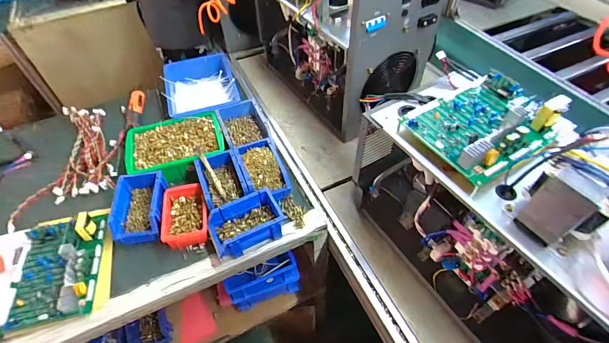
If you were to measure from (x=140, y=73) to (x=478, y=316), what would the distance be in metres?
1.860

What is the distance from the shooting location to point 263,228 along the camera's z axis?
2.314ft

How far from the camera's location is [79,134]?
99.5 centimetres

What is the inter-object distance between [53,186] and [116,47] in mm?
1076

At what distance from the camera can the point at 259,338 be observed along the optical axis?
129.7cm

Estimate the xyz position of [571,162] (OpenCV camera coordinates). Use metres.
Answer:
(0.323, -0.011, 0.398)

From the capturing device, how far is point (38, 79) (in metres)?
1.641

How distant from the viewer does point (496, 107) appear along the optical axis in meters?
0.588

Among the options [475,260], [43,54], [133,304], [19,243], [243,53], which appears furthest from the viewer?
[43,54]

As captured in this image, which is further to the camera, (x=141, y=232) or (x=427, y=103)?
(x=141, y=232)

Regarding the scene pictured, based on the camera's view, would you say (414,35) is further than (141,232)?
Yes

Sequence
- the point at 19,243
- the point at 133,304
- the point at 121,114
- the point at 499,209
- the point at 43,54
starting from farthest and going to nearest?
the point at 43,54 → the point at 121,114 → the point at 19,243 → the point at 133,304 → the point at 499,209

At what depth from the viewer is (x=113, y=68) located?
172.2 cm

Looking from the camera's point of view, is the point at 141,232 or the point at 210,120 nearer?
the point at 141,232

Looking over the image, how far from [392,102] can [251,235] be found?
1.314ft

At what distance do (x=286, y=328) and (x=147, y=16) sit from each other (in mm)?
1338

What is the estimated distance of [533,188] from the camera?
449 mm

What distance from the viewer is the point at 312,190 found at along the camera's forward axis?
2.910 feet

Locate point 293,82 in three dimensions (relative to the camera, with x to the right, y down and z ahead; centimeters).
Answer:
(-3.9, -32.9, 121.9)

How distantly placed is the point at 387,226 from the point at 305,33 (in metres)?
0.607

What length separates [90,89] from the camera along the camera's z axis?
1.755 m

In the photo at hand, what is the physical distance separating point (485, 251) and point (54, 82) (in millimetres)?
2026

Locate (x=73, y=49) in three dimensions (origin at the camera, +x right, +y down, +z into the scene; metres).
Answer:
(-1.126, -0.594, 1.610)
